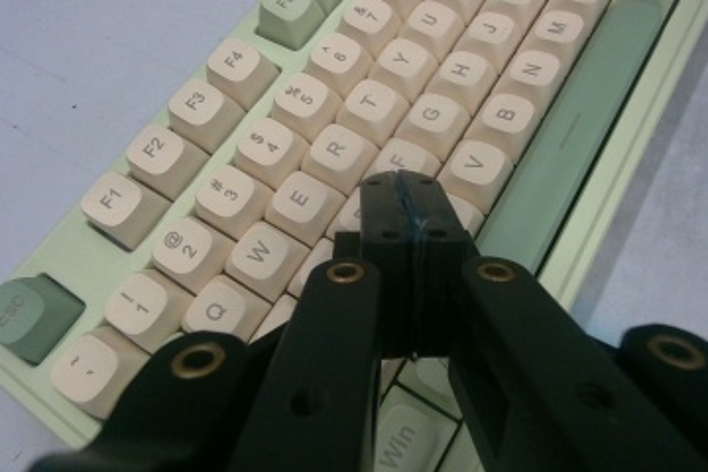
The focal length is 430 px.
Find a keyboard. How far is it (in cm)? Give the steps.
Position in the image: (252, 148)
Endpoints: (23, 264), (678, 78)
Apparent size = sqrt((678 - 23)^2 + (264 - 78)^2) = 681 px
True size ≈ 20.8 cm
Depth = focal length * true size / apparent size = 430 * 20.8 / 681 = 13.1 cm
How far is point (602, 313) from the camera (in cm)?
12.6
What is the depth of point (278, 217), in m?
0.12
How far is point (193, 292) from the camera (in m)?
0.12
